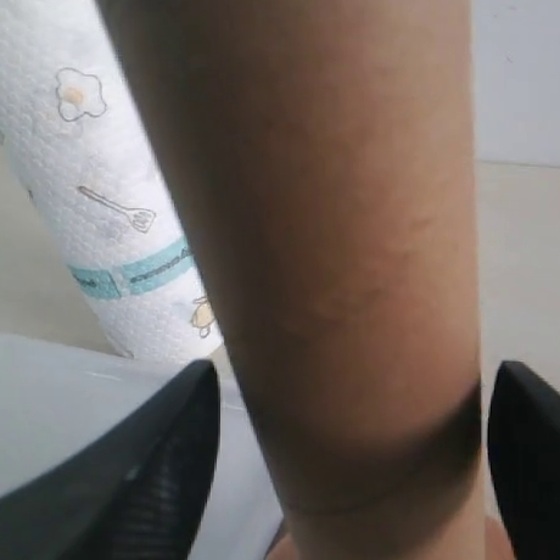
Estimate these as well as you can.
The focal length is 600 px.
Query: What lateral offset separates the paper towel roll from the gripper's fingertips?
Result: 13.5 centimetres left.
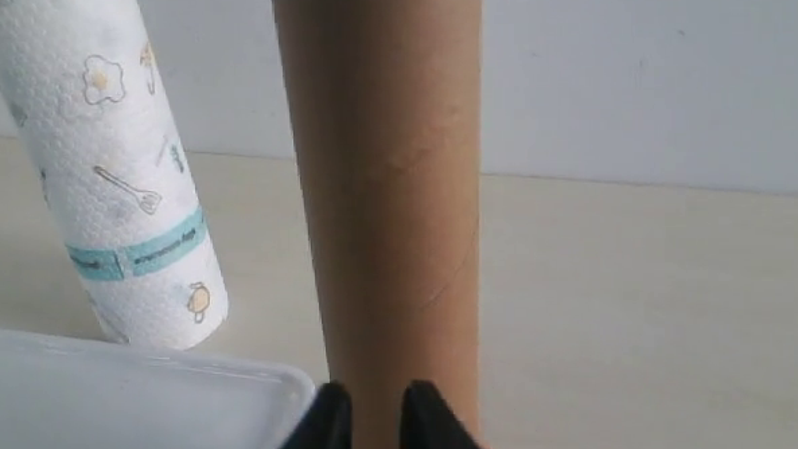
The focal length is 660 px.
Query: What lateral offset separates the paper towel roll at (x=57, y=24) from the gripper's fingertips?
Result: 15.0 centimetres left.
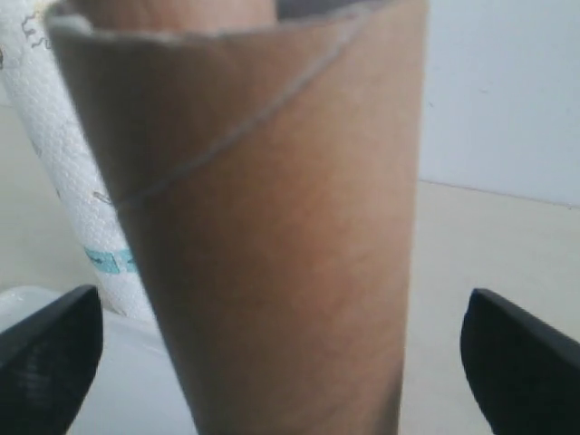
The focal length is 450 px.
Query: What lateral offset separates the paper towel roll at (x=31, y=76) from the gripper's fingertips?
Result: 13.8 centimetres left.
